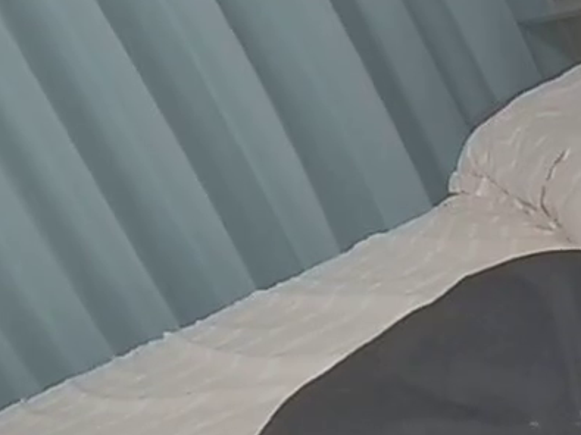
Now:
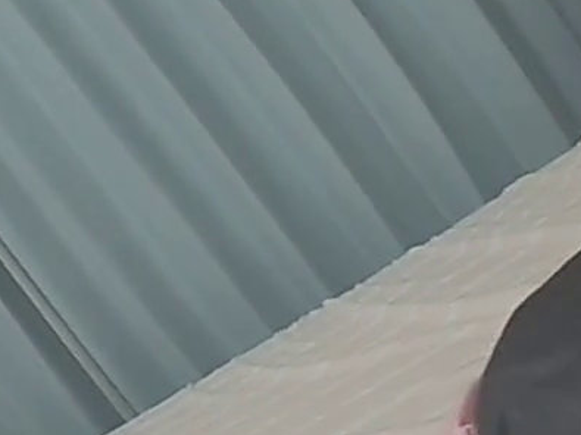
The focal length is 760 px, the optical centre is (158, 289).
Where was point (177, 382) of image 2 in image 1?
[14, 394]
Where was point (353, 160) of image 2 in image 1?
[216, 194]
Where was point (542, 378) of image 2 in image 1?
out of view
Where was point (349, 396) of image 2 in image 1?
out of view
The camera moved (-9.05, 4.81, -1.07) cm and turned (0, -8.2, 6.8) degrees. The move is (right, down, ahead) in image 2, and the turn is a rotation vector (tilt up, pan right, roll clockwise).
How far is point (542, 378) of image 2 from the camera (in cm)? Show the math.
Same point in image 1: out of view, so can't triangulate
Estimated depth ≈ 48.4 cm
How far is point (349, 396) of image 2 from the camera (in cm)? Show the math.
Same point in image 1: out of view, so can't triangulate
Estimated depth ≈ 95.0 cm
